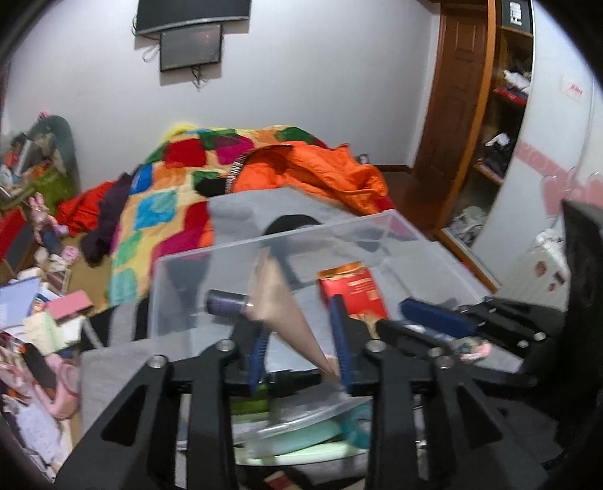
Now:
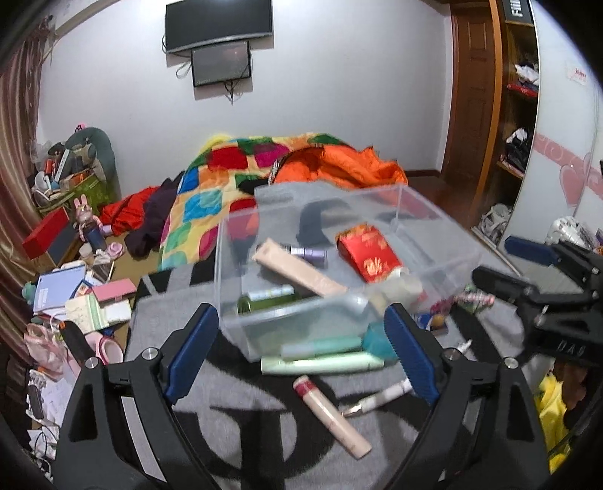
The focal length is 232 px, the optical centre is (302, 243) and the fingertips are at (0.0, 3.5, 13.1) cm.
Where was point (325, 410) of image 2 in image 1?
out of view
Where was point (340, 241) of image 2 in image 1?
[321, 281]
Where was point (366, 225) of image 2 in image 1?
[357, 267]
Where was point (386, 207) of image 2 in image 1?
[370, 237]
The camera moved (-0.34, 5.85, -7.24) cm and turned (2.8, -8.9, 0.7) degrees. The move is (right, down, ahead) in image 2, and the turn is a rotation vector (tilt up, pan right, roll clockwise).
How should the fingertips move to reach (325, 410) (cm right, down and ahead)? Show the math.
Same point in image 1: out of view, so can't triangulate
Estimated depth ≈ 14.2 cm
Right of the camera ≈ 1.7 cm
Down from the camera ≈ 12.7 cm
Offset = (right, down, depth) - fingertips = (1.7, 12.7, 14.2) - (0.0, 3.5, 13.1) = (1.7, 9.2, 1.1) cm
Would closing now pinch that exact spot? no
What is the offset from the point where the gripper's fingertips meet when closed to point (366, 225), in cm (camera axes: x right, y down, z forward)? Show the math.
Same point in image 1: (357, 267)
Lens distortion: small
Corrected for the turn = (357, 267) rotated by (-2.8, 8.9, -0.7) degrees = (398, 279)
Disparity in y = 279 - 225 = 54 px
Pixels from centre = 279 - 243 = 36 px
Depth = (focal length × move down - pixels from centre × move ahead) / disparity = (232 × 5.85 - 36 × (-7.24)) / 54 = (1357.2 - (-260.64)) / 54 = 1617.84 / 54 = 30.0 cm
Right of the camera ≈ 8.6 cm
Down from the camera ≈ -2.3 cm
Offset = (right, down, depth) - fingertips = (8.6, -2.3, 30.0) - (0.0, 3.5, 13.1) = (8.6, -5.8, 16.9) cm
Would closing now pinch that exact spot? no
